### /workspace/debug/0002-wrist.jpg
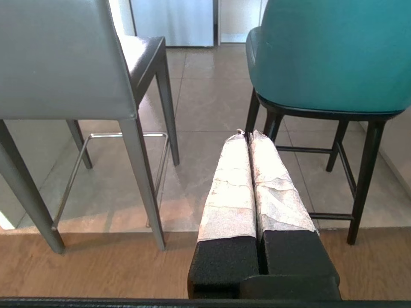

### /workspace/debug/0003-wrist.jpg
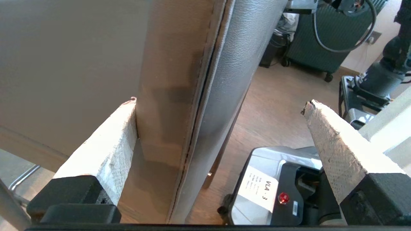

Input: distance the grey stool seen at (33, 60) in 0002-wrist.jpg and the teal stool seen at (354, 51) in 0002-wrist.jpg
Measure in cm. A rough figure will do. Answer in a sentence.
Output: That's roughly 58 centimeters.
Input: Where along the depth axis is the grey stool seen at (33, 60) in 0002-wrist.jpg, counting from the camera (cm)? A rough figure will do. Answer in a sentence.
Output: It's 52 centimeters away.
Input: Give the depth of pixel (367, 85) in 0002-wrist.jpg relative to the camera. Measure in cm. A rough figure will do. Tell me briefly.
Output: 52 centimeters.
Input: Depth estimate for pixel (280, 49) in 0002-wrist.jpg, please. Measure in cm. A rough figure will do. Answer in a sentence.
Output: Pixel (280, 49) in 0002-wrist.jpg sits about 51 centimeters away.
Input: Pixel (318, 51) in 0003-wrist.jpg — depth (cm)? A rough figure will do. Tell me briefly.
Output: Approximately 150 centimeters.
